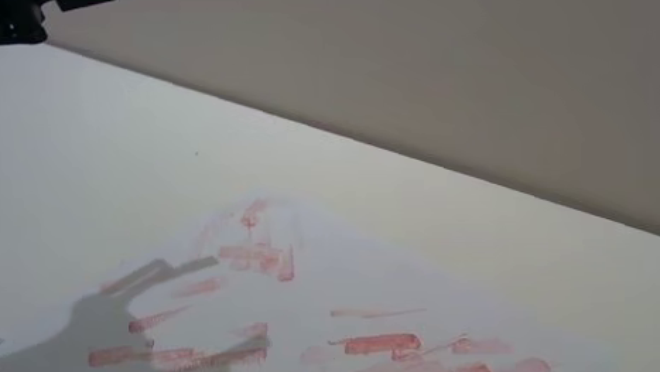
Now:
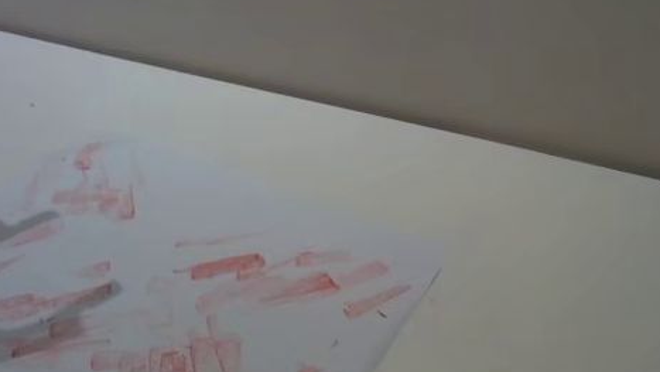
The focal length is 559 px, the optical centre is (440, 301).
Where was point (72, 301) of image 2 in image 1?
[229, 362]
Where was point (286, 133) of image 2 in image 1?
[443, 208]
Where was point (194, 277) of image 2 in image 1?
[348, 352]
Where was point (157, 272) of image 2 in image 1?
[312, 340]
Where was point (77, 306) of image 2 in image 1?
[233, 367]
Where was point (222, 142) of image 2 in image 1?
[380, 210]
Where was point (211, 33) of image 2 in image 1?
[379, 104]
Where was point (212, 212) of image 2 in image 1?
[369, 283]
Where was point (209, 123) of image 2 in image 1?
[368, 191]
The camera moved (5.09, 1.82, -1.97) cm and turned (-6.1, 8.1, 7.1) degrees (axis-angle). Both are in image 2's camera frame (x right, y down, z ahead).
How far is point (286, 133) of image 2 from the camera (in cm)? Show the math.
Match in image 1: (443, 208)
Lens distortion: small
Corrected for the turn = (443, 208) rotated by (6.1, -8.1, -7.1) degrees = (347, 150)
Parallax in x = 347 - 286 = 61 px
Pixels from centre = 347 - 440 = -93 px
Depth = (focal length · move right - pixels from centre · move ahead) / parallax = (559 · 5.09 - (-93) · (-1.97)) / 61 = (2845.31 - 183.21) / 61 = 2662.1 / 61 = 43.6 cm
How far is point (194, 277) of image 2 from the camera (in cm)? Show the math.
Match in image 1: (348, 352)
Lens distortion: small
Corrected for the turn = (348, 352) rotated by (6.1, -8.1, -7.1) degrees = (269, 309)
Parallax in x = 269 - 194 = 75 px
Pixels from centre = 269 - 440 = -171 px
Depth = (focal length · move right - pixels from centre · move ahead) / parallax = (559 · 5.09 - (-171) · (-1.97)) / 75 = (2845.31 - 336.87) / 75 = 2508.44 / 75 = 33.4 cm
